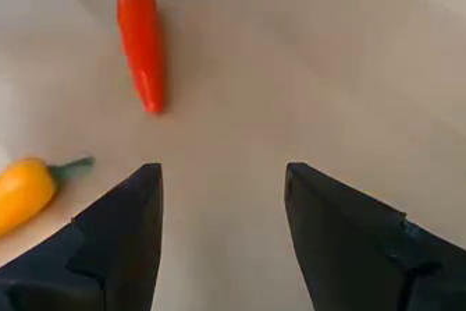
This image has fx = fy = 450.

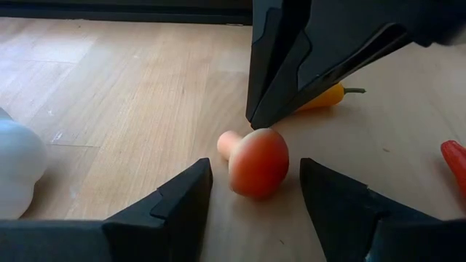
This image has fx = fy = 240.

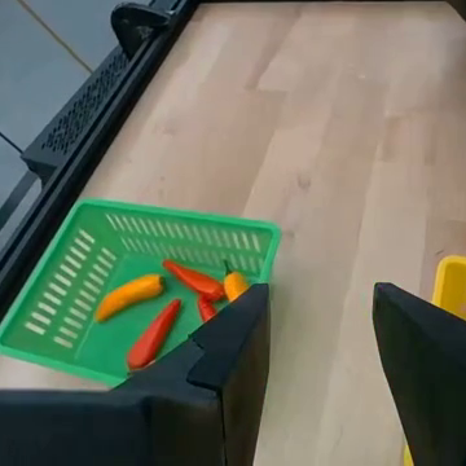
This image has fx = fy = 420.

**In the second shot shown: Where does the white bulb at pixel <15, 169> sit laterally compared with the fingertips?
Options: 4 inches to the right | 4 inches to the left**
4 inches to the left

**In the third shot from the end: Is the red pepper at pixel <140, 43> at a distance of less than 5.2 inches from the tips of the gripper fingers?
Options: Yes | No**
Yes

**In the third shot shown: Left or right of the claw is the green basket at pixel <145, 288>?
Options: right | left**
left

